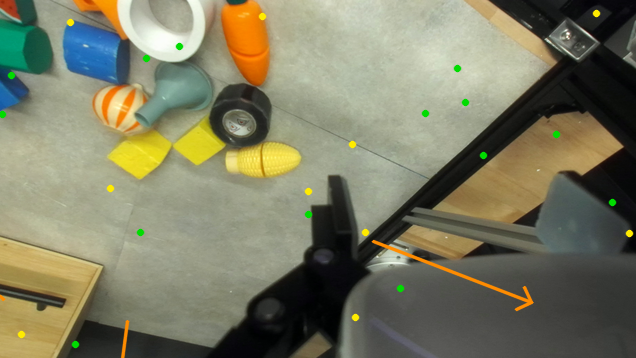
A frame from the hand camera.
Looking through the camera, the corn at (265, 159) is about 36.7cm away.
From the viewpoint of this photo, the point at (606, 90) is 28.0cm away.
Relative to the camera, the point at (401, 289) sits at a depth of 7.6cm.
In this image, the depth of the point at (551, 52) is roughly 31.4cm.
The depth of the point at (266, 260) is 55.3cm.
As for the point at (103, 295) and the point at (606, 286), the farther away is the point at (103, 295).
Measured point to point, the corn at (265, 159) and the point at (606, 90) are 29.8cm apart.
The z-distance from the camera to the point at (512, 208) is 44.6cm.
